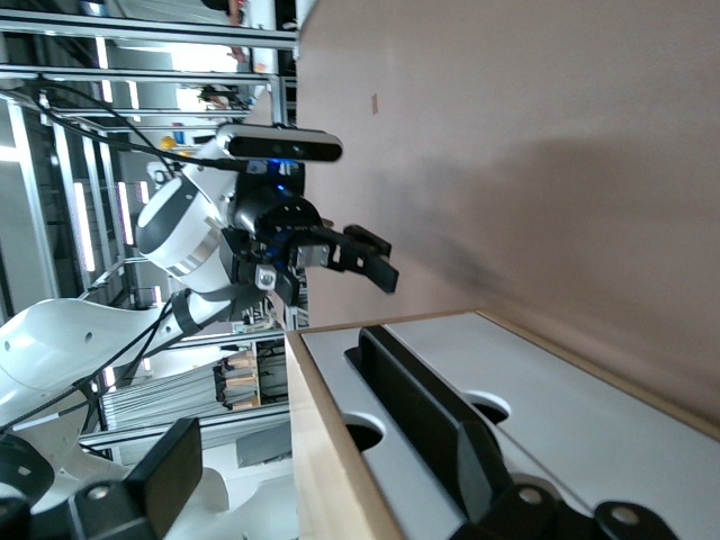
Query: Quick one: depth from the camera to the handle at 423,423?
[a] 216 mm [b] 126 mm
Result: [a]
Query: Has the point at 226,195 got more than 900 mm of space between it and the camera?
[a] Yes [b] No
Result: [b]
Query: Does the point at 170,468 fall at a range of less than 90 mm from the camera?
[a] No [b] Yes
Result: [a]
